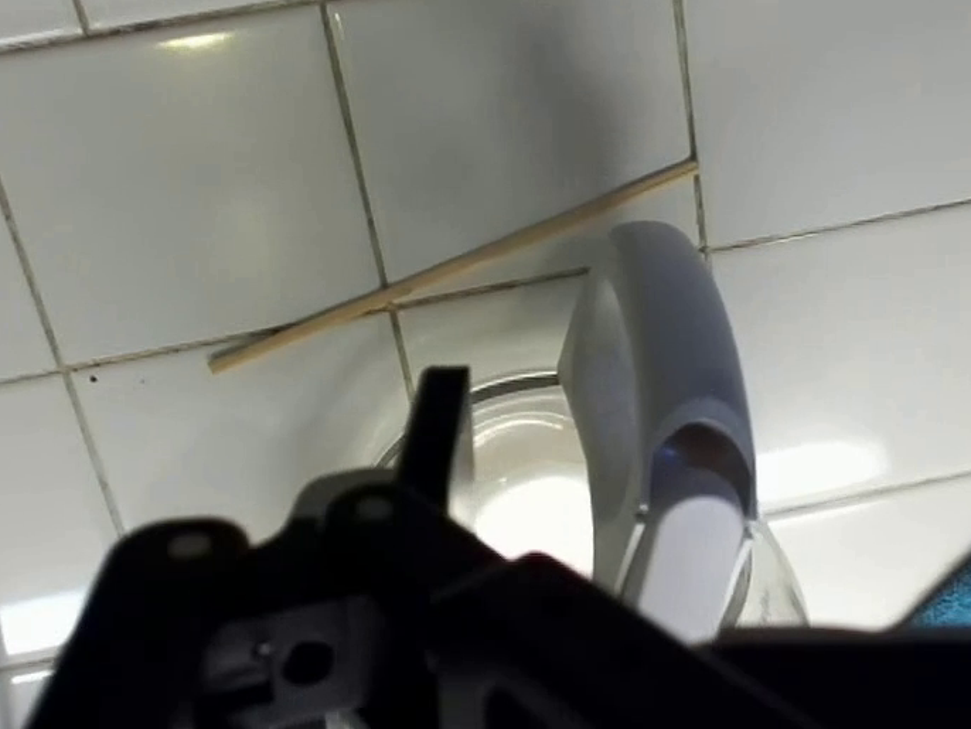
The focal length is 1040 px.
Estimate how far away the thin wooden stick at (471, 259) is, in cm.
35.8
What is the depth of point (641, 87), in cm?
34.5
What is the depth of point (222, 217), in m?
0.34
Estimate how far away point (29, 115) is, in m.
0.33
